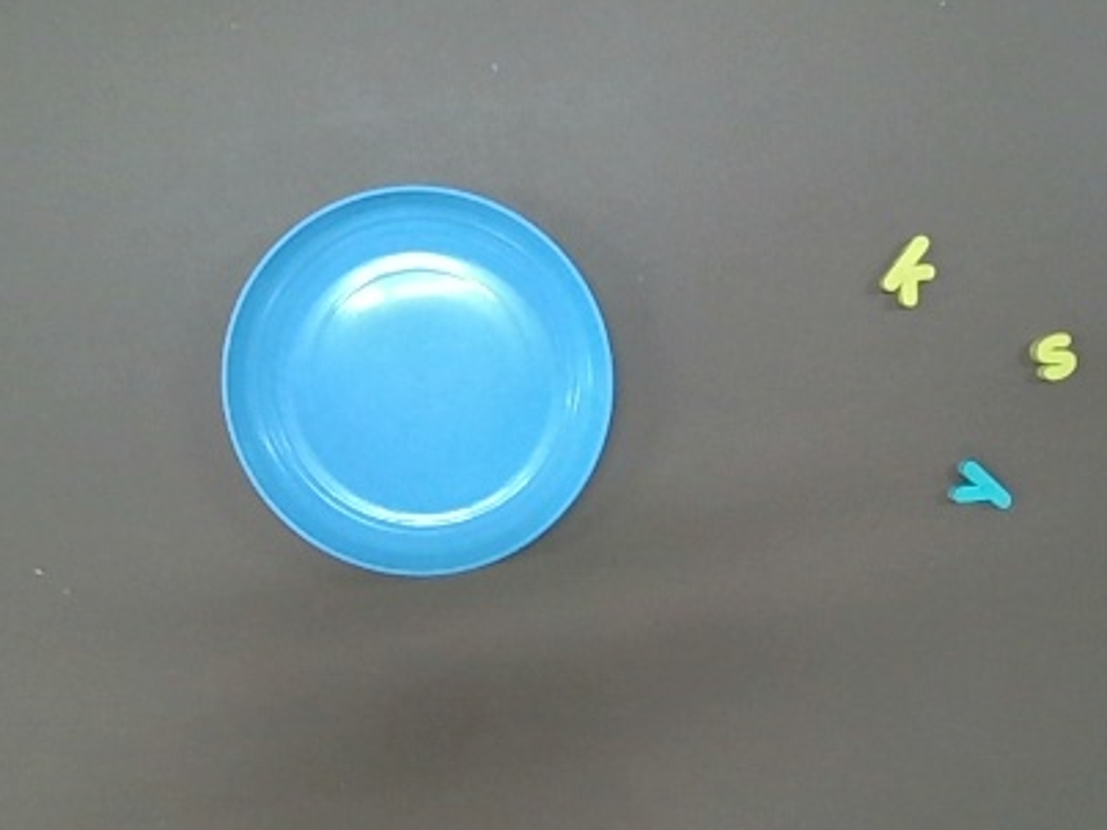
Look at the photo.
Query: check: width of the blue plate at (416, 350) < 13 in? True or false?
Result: true
